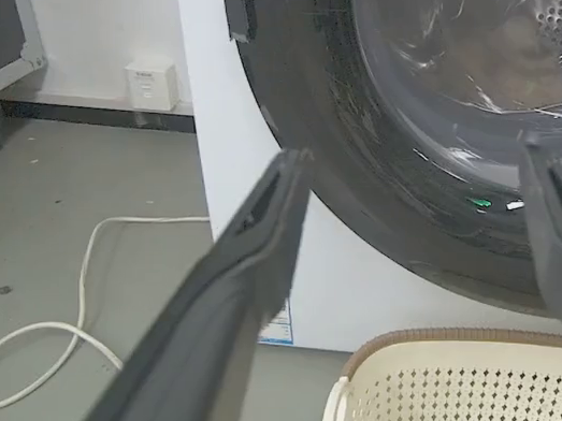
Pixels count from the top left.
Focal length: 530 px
Operator: Say whether the door near (412, 155) is located less than 200 millimeters from the camera that shot this.
Robot: nope
Operator: What's the depth to point (119, 150) in millimetres?
Robot: 1221 millimeters
Operator: Give me the range from the camera to point (86, 280). Measure in millimetres.
Robot: 904 millimeters
Operator: What distance is point (3, 61) from the camera at in millimetres?
Robot: 1164 millimeters
Operator: Is point (76, 22) in front of point (313, 412), as seen from the camera?
Robot: nope
